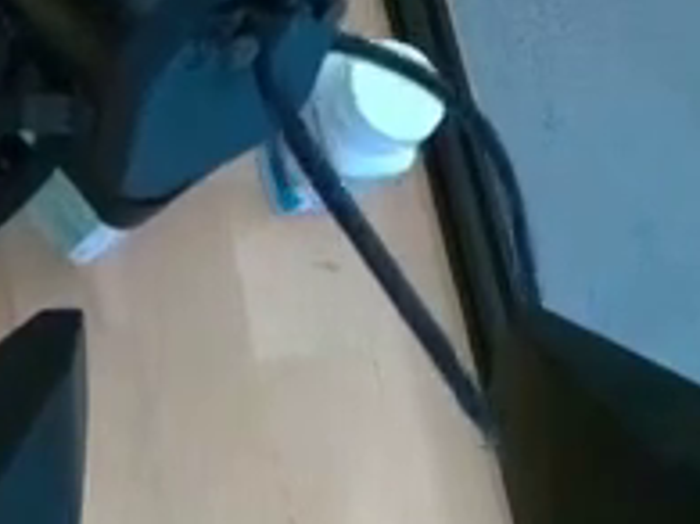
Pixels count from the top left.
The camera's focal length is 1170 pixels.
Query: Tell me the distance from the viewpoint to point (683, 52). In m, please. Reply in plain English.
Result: Along the camera's viewing axis, point (683, 52) is 1.871m out.
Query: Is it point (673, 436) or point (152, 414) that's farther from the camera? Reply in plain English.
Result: When point (673, 436) and point (152, 414) are compared by camera distance, the farther is point (152, 414).
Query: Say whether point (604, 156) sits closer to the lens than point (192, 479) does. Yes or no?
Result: No
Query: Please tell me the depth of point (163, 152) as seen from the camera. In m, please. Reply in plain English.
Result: Point (163, 152) lies at roughly 0.259m from the camera.
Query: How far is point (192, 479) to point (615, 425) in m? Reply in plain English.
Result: The vector from point (192, 479) to point (615, 425) has a length of 0.377m.
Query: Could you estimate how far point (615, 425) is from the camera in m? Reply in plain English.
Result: The distance between the lens and point (615, 425) is 0.085m.
